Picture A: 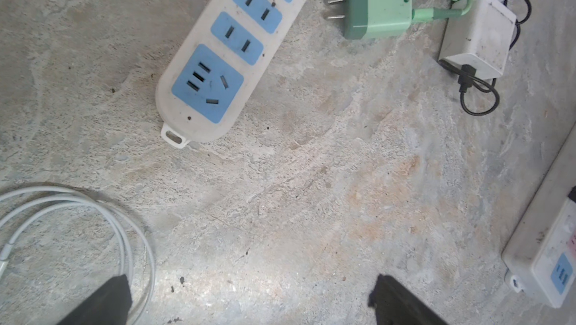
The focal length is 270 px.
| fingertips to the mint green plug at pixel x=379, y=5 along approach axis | 15.3 cm |
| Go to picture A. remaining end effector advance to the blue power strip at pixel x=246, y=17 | 11.6 cm |
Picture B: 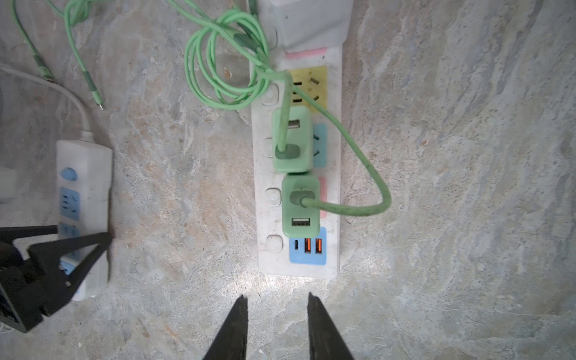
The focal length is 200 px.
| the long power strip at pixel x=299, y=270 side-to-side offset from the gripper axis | right 1.9 cm |
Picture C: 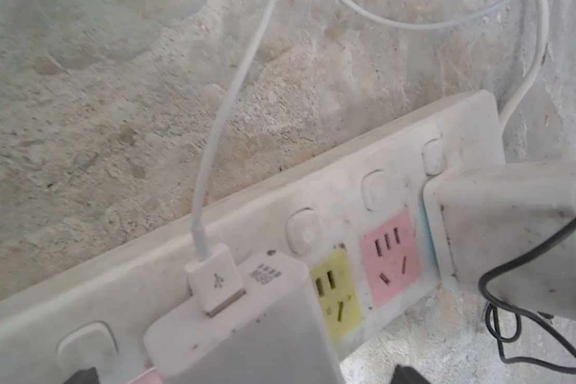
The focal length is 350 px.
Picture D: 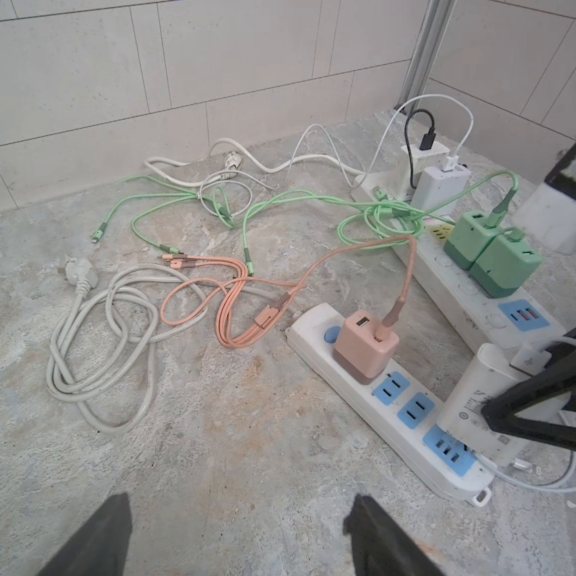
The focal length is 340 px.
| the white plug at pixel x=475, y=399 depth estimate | 22.5 cm |
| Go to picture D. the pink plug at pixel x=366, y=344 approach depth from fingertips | 16.3 cm |
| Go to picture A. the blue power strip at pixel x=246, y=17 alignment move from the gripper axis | left 0.5 cm, then up 7.2 cm |
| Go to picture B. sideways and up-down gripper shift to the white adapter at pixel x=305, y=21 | right 1.6 cm, then up 12.2 cm |
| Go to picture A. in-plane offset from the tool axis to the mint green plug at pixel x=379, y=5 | right 9.3 cm, then up 7.7 cm |
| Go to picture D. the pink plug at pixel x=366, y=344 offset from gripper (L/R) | right 9.9 cm |
